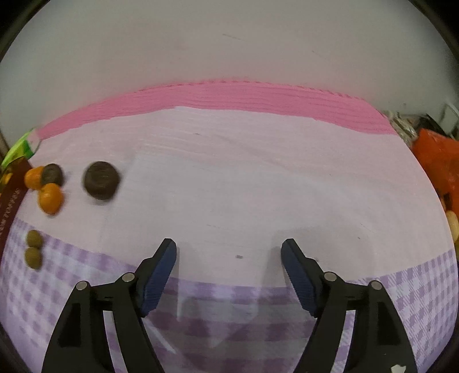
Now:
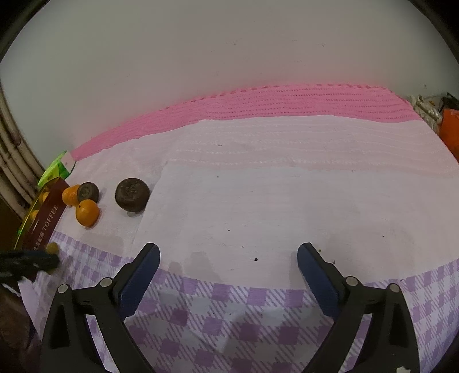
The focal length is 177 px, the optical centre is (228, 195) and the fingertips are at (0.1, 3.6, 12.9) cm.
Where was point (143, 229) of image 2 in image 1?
[114, 220]
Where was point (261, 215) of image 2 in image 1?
[242, 210]
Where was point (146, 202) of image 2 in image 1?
[116, 189]
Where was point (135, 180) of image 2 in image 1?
[105, 164]
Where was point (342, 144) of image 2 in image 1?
[321, 148]
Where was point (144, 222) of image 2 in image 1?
[115, 212]
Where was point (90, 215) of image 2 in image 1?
[54, 201]
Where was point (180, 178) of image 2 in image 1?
[155, 165]
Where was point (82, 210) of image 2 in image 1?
[45, 195]
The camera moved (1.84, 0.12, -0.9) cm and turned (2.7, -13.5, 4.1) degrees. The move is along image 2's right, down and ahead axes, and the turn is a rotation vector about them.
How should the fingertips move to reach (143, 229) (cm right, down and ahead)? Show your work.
In image 1: (114, 220)
Lens distortion: too large to triangulate
Depth ≈ 14.6 cm
Right of the camera ≈ -7.6 cm
Down from the camera ≈ 3.1 cm
Offset = (right, down, depth) - fingertips = (-7.6, 3.1, 14.6) - (0.1, 3.6, 12.9) = (-7.7, -0.5, 1.7) cm
Is that point where the fingertips would close? no
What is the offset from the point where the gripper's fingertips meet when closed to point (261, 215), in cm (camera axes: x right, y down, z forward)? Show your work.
In image 1: (242, 210)
Lens distortion: small
Corrected for the turn = (242, 210) rotated by (-2.7, 13.5, -4.1) degrees = (287, 217)
Parallax in x = 287 - 261 = 26 px
Pixels from centre = 287 - 228 = 59 px
Depth = (focal length × move right - pixels from centre × move ahead) / parallax = (177 × 1.84 - 59 × (-0.9)) / 26 = (325.68 - (-53.1)) / 26 = 378.78 / 26 = 14.6 cm
Right of the camera = (x - centre x) × depth / focal length = (261 - 228) × 14.6 / 177 = 2.7 cm
Down from the camera = (y - centre y) × depth / focal length = (215 - 195) × 14.6 / 177 = 1.6 cm
Offset = (right, down, depth) - fingertips = (2.7, 1.6, 14.6) - (0.1, 3.6, 12.9) = (2.6, -2.0, 1.7) cm
Is that point where the fingertips would close? no
